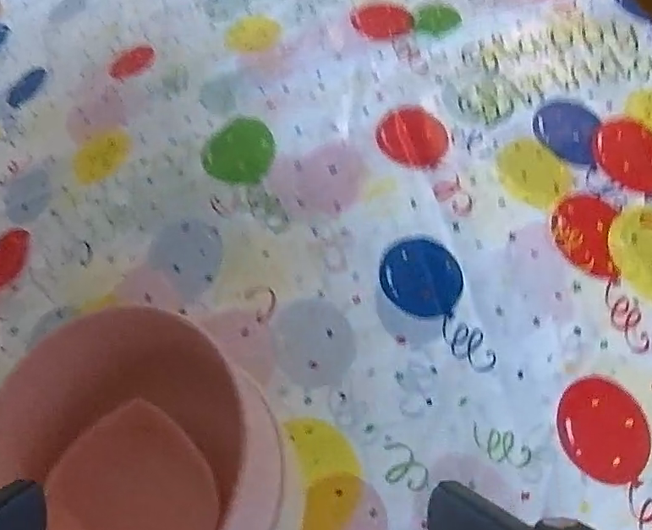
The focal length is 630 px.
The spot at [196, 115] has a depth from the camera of 40.1 centimeters.
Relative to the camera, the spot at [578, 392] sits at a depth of 25.5 centimeters.
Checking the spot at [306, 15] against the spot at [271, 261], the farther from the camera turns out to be the spot at [306, 15].
